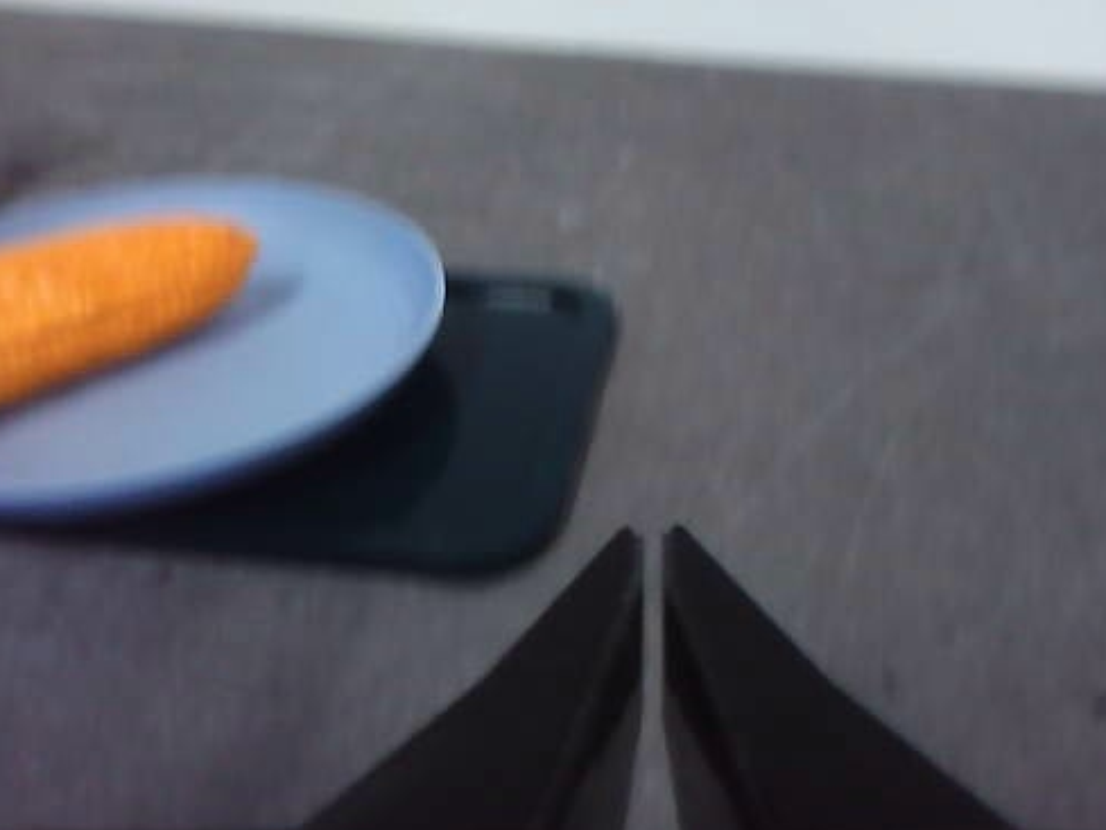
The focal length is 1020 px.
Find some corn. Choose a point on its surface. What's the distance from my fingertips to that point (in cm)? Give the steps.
Where the fingertips would meet: at (654, 558), depth ≈ 12.3 cm
Corn: at (64, 310), depth ≈ 32.6 cm
Ahead = object depth - fingertip depth = 32.6 - 12.3 = 20.3 cm
Right of the fingertips ≈ -18.6 cm
Down from the fingertips ≈ -3.0 cm
Total distance = sqrt(ahead^2 + right^2 + down^2) = sqrt(20.3^2 + (-18.6)^2 + (-3.0)^2) = 27.7 cm
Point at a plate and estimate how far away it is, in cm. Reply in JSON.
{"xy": [333, 331], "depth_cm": 37.8}
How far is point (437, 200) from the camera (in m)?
0.503
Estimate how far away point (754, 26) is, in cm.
69.9
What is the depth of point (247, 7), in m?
0.733
